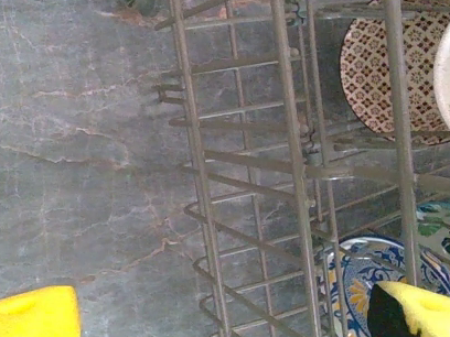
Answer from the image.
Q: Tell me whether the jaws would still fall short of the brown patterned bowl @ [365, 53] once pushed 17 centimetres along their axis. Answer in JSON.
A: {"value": true}
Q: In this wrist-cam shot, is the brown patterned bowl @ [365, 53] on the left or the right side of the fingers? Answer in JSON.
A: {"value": "right"}
